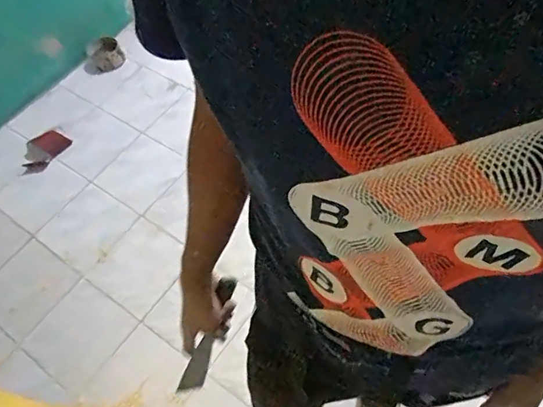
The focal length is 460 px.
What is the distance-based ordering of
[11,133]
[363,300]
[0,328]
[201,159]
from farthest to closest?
[11,133] > [0,328] > [201,159] > [363,300]

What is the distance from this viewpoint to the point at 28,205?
1874mm

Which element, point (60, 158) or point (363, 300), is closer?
point (363, 300)

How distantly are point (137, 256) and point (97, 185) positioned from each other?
15.39 inches

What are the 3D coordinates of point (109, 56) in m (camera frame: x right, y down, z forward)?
(-0.740, -0.674, 2.192)

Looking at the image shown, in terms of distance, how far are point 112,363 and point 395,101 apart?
149.4cm

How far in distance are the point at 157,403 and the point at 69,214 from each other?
33.99 inches

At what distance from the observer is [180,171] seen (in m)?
1.86

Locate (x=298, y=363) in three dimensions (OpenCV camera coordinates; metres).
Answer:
(0.033, 0.196, 0.557)

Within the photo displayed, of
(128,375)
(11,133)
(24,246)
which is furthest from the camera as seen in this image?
(11,133)

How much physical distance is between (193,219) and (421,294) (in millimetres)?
334

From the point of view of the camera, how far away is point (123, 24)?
223.6 centimetres

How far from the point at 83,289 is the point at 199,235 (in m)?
1.21

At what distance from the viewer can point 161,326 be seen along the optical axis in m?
1.47

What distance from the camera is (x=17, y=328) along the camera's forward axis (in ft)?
5.28

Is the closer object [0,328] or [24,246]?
[0,328]

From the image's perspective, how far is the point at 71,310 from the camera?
157.8cm

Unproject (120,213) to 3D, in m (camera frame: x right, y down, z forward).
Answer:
(-0.605, 0.044, 1.898)

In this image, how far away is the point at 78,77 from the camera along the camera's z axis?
82.22 inches

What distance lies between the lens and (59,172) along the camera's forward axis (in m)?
1.93

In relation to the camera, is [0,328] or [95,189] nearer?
[0,328]

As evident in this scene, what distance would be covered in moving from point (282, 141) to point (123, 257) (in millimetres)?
1441

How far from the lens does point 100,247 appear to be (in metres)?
1.83
